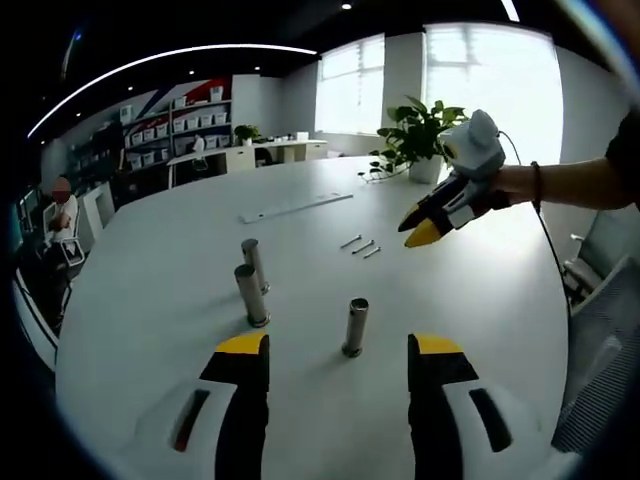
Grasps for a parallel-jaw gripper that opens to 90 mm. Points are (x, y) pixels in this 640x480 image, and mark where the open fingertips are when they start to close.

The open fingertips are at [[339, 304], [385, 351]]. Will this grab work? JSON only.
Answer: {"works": true}

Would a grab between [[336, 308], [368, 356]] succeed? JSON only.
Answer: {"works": true}

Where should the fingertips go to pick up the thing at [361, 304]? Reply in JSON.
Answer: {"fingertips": [[333, 325], [376, 332]]}

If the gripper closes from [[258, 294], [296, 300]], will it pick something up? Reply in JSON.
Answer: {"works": false, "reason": "finger_hits_object"}

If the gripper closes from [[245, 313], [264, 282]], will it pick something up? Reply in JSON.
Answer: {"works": true}

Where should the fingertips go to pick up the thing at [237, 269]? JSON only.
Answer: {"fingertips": [[231, 301], [272, 291]]}

